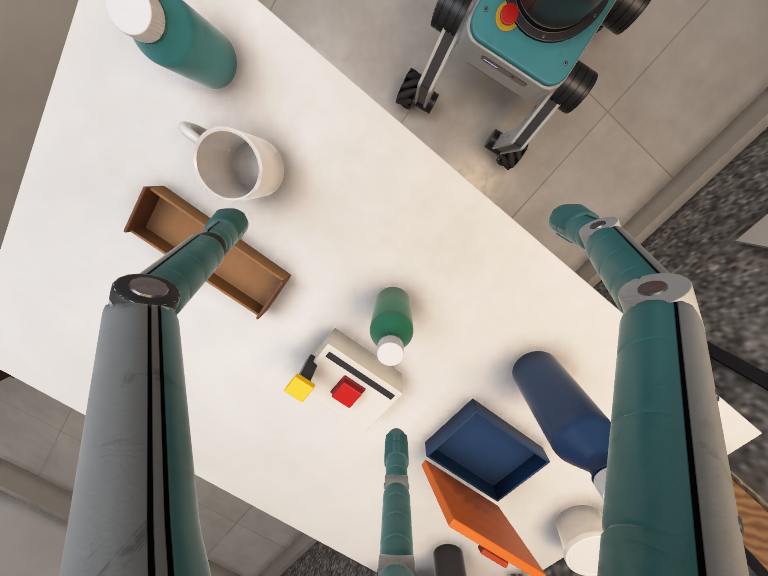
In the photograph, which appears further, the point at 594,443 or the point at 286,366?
the point at 286,366

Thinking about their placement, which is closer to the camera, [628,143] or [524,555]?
[524,555]

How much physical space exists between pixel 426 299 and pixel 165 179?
0.38 metres

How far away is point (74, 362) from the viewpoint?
0.51 metres

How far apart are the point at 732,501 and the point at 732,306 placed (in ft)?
3.17

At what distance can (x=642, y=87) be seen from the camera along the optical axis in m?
0.95

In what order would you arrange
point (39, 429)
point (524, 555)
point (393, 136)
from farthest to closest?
1. point (39, 429)
2. point (524, 555)
3. point (393, 136)

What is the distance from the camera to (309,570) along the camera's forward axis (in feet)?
4.83

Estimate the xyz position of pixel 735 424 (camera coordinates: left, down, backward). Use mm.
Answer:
(-557, 216, -492)

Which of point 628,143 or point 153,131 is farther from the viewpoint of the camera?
point 628,143

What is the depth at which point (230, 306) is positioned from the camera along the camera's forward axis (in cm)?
46.4

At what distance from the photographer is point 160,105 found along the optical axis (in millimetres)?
377

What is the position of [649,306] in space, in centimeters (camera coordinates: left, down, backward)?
(-6.1, 0.4, -7.1)

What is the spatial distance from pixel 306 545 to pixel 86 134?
1.93 meters

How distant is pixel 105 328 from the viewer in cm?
6.8

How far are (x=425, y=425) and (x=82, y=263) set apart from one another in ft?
1.90

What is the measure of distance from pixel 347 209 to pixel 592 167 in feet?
3.32

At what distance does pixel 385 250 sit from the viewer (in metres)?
0.42

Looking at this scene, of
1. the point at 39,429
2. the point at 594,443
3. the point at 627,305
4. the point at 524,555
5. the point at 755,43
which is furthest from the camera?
the point at 39,429

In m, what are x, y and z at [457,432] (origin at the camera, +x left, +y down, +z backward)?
(-0.123, 0.241, -0.519)

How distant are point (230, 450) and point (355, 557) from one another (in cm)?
35.5

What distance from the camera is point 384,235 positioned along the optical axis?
0.42 meters

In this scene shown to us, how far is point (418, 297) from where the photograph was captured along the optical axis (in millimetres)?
445
